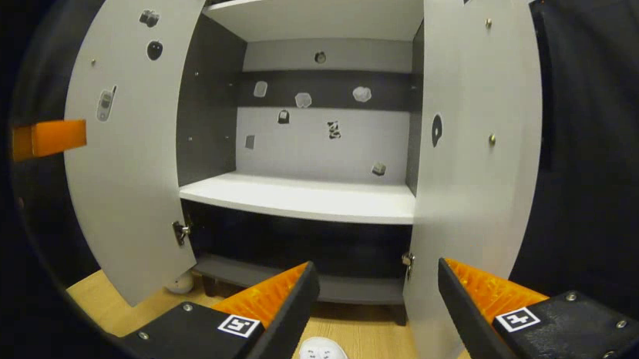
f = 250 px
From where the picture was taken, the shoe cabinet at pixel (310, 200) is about 47.5cm away.
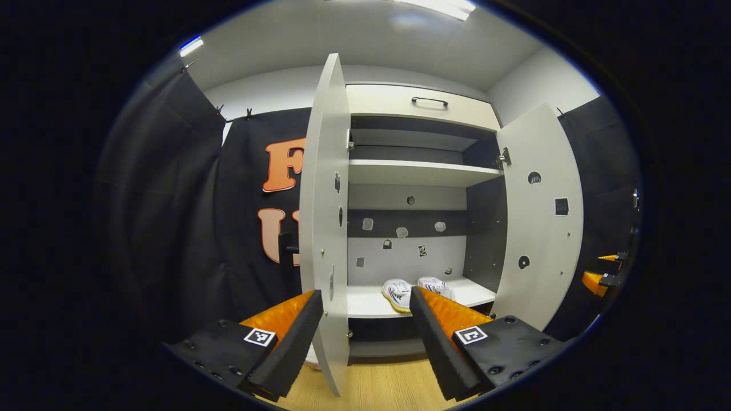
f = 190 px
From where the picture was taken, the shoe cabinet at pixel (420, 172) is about 53.2cm away.
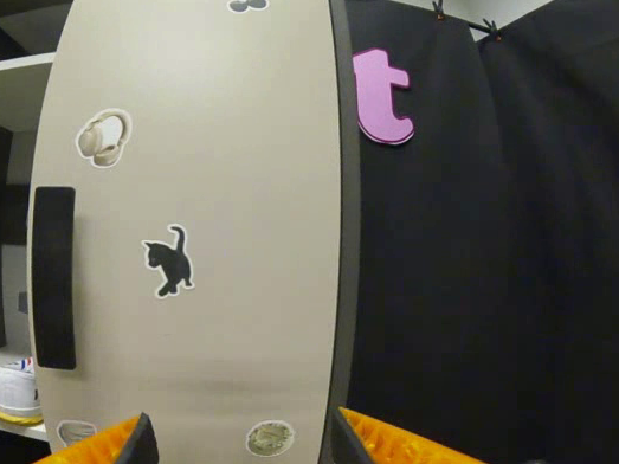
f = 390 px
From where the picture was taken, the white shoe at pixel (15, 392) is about 28.2cm away.
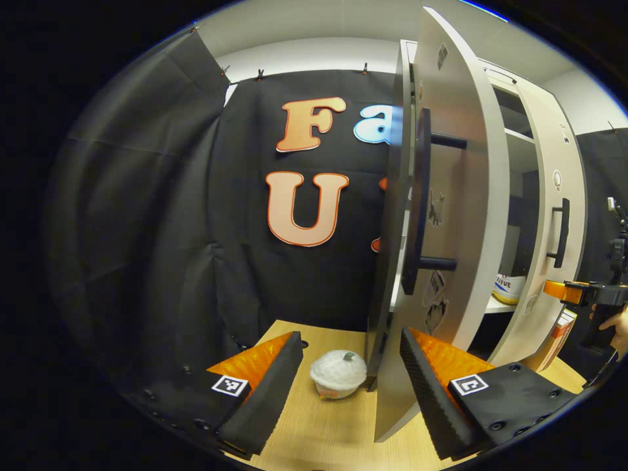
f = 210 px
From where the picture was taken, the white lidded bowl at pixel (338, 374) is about 32.1cm away.
